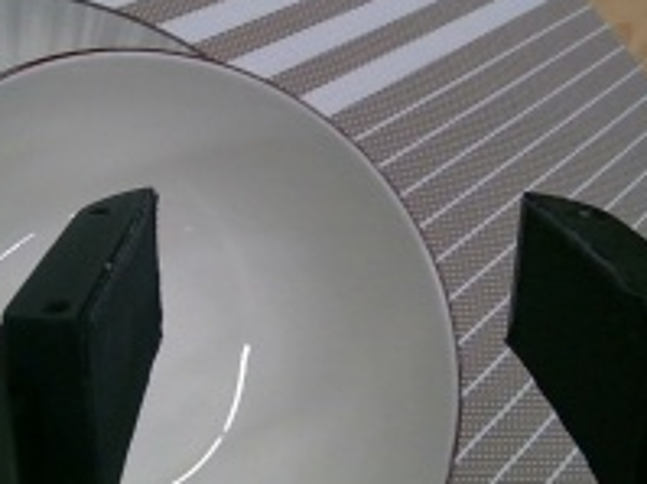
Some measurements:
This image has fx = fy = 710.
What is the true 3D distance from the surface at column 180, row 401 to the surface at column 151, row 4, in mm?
134 mm
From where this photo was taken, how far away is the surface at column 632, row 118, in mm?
323 mm
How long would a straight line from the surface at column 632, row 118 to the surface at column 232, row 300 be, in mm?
218 mm
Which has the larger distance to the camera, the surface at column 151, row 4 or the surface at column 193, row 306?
the surface at column 151, row 4
